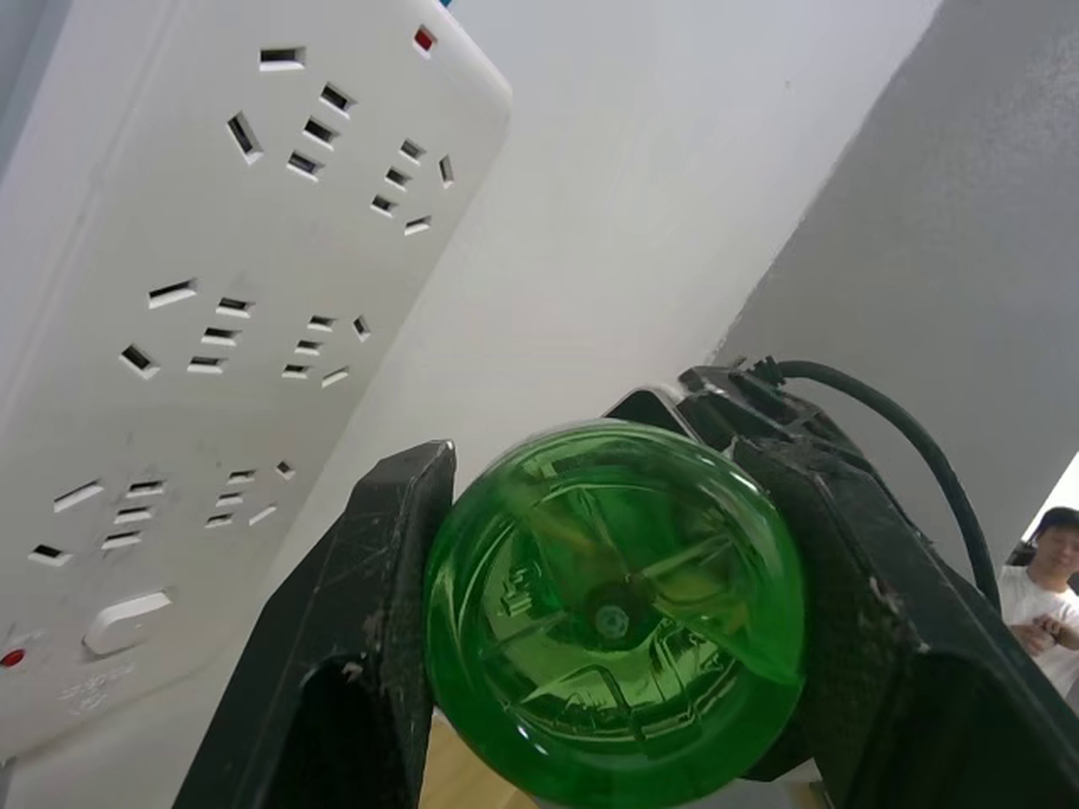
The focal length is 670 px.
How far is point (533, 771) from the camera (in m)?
0.075
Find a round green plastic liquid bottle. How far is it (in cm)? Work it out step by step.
Pixel: (616, 622)
Opposite edges: (427, 615), (803, 615)
Apparent size = 803 - 427 = 376 px
True size ≈ 4.2 cm
Distance from the camera = focal length * true size / apparent size = 670 * 4.2 / 376 = 7.5 cm
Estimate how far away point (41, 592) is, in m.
0.126
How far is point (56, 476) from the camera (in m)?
0.114
